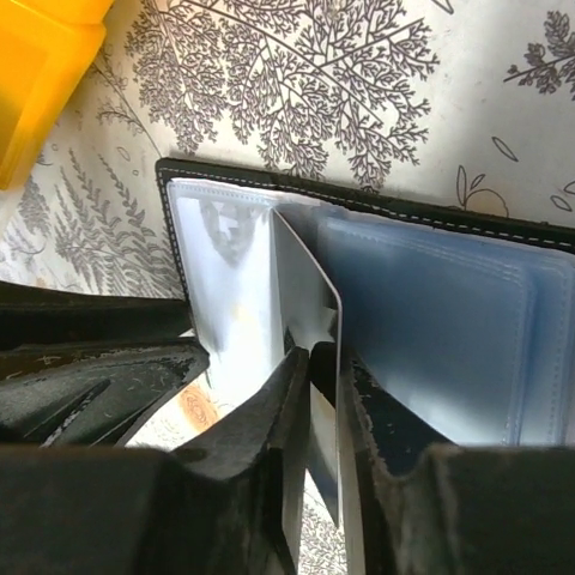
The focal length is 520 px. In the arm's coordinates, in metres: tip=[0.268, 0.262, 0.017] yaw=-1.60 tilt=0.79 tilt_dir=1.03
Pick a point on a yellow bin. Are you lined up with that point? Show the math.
Yellow bin: pixel (36, 36)
Going straight down, the gripper lands at: (354, 335)
Error right in the picture: about -0.077 m
Error up in the picture: about 0.082 m
Picture right, in the arm's axes = (cos(yaw), sin(yaw)) = (cos(-1.60), sin(-1.60)) = (-0.029, -1.000)
Picture up, in the arm's axes = (-sin(yaw), cos(yaw)) = (1.000, -0.029)
Move = error right * picture right + error up * picture up = -0.077 * (-0.029, -1.000) + 0.082 * (1.000, -0.029) = (0.084, 0.075) m
Target = tip + move = (0.268, 0.262) + (0.084, 0.075) = (0.352, 0.337) m
Length of the move = sqrt(0.084^2 + 0.075^2) = 0.113 m
Lined up (within 0.02 m)? 0.113 >= 0.02, so no
